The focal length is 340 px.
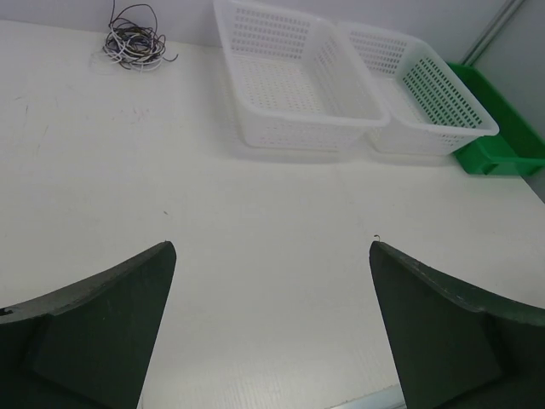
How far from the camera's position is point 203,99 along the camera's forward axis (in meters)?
0.618

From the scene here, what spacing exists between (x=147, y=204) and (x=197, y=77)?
1.065 feet

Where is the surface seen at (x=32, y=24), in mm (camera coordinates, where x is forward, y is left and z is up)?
(624, 431, 357)

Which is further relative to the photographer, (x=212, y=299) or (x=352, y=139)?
(x=352, y=139)

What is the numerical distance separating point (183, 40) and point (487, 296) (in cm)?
76.9

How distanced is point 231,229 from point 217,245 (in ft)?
0.110

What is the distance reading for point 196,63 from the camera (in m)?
0.679

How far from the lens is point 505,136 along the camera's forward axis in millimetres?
849

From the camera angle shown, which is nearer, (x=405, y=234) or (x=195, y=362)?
(x=195, y=362)

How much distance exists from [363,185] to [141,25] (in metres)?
0.540

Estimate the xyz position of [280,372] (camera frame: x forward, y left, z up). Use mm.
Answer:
(374, -21, -182)

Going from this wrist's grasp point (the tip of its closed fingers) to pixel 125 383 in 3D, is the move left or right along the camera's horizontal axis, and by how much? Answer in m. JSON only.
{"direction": "left", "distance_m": 0.041}

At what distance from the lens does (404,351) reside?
0.108 metres

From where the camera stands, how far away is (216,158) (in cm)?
53.9

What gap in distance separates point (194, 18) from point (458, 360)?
29.94 inches

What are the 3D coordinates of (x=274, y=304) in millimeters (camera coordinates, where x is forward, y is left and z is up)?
(419, -15, -116)

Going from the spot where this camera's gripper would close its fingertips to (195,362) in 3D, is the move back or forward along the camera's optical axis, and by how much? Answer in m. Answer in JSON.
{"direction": "forward", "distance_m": 0.209}

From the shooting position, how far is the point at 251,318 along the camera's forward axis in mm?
401

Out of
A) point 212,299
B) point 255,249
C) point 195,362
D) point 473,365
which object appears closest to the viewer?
point 473,365

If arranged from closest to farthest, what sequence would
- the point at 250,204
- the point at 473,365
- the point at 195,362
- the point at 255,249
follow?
the point at 473,365 < the point at 195,362 < the point at 255,249 < the point at 250,204

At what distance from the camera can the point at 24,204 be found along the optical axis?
41.6cm

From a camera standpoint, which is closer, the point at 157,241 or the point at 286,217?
the point at 157,241

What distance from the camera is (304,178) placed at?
0.564 metres

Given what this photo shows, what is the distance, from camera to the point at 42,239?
1.303ft

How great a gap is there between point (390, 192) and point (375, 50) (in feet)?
1.365

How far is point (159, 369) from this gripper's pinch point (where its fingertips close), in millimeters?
268

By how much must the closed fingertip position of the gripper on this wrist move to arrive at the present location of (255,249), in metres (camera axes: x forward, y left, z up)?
(0.310, 0.009, -0.033)
